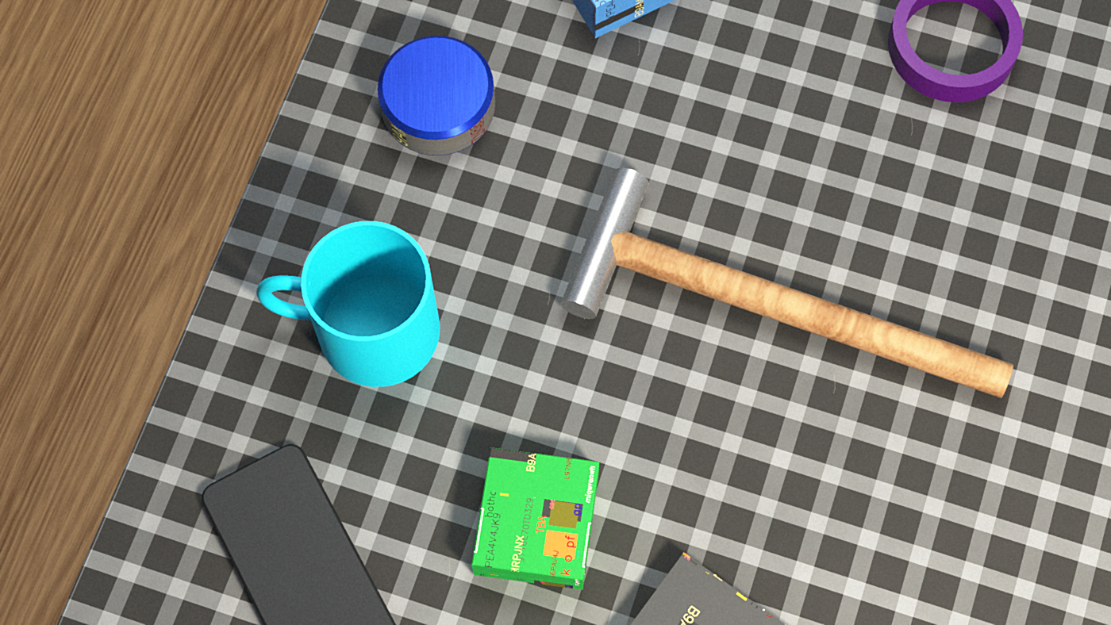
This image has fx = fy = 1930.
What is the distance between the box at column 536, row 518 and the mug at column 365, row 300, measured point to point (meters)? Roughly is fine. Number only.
0.2
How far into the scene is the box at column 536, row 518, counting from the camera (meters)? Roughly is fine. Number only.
1.3
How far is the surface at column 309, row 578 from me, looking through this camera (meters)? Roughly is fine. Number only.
1.3
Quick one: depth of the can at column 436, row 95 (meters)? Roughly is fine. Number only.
1.4
